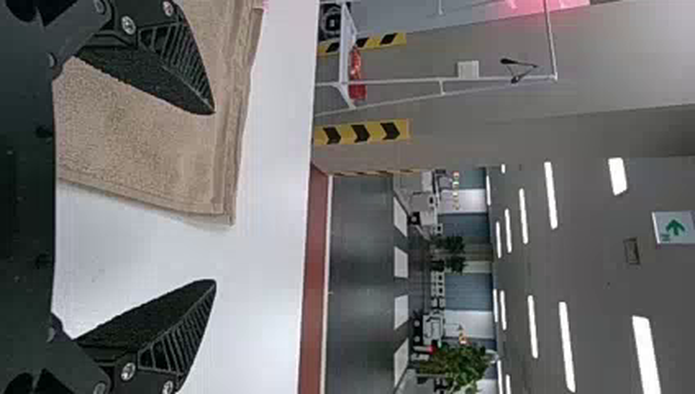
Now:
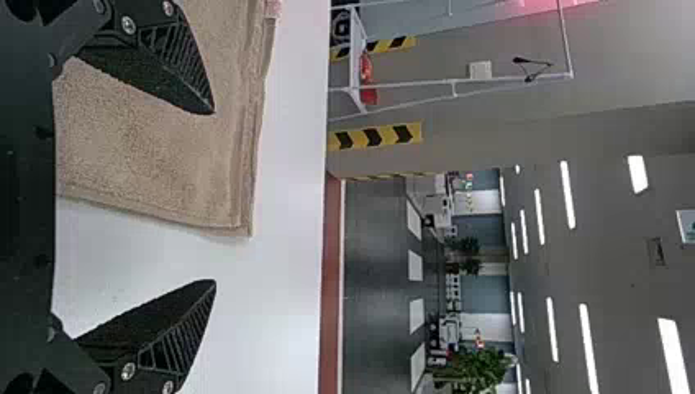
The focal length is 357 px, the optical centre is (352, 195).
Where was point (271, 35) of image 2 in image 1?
[258, 26]
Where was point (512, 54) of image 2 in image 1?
[500, 55]
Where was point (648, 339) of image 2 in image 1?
[622, 337]
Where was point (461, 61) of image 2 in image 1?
[450, 60]
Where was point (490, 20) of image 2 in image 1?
[480, 20]
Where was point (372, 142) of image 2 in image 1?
[360, 137]
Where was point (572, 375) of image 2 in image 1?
[551, 371]
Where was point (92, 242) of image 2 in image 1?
[73, 222]
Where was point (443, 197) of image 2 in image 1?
[430, 195]
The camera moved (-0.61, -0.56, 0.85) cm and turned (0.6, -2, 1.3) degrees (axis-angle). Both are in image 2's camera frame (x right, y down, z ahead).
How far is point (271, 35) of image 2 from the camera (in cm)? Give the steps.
Same point in image 1: (258, 26)
Lens distortion: small
Without the rotation = (258, 26) rotated by (-0.6, 2, -1.3) degrees = (268, 34)
Shift in x = 268 - 271 = -3 px, too small to triangulate
Depth ≈ 41.4 cm
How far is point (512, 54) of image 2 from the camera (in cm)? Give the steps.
Same point in image 1: (500, 55)
Lens distortion: small
Without the rotation = (500, 55) rotated by (-0.6, 2, -1.3) degrees = (511, 54)
Shift in x = 511 - 512 = -1 px, too small to triangulate
Depth ≈ 206.1 cm
